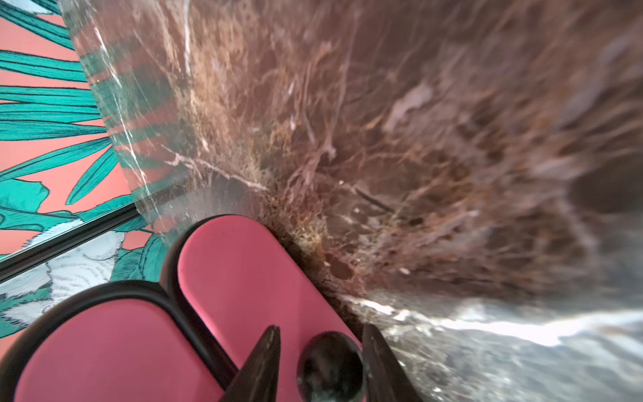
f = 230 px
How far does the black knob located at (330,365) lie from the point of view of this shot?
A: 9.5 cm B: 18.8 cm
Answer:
A
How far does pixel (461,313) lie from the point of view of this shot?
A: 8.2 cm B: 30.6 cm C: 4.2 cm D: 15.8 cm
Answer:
A
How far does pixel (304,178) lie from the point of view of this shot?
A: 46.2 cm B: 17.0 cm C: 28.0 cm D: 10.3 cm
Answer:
D
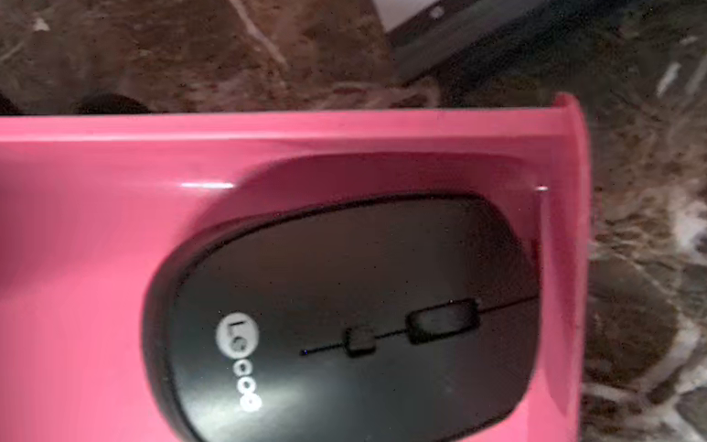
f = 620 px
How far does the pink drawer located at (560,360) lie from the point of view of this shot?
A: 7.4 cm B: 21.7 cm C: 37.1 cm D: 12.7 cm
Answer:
D
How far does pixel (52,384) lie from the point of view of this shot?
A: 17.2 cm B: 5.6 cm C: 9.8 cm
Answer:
A
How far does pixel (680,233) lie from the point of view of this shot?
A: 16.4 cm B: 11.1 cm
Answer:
A
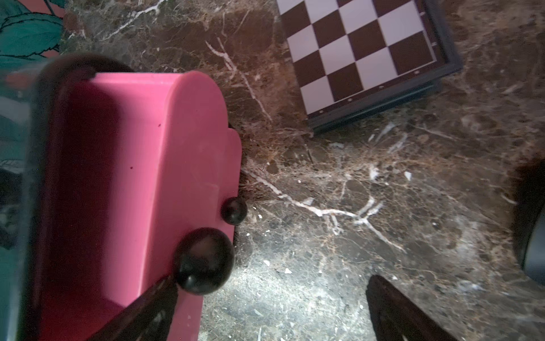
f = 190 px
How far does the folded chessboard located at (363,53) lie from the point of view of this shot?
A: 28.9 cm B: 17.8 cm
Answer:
B
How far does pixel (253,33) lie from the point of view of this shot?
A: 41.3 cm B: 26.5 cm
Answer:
B
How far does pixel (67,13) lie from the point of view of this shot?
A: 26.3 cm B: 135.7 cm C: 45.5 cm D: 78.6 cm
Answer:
C
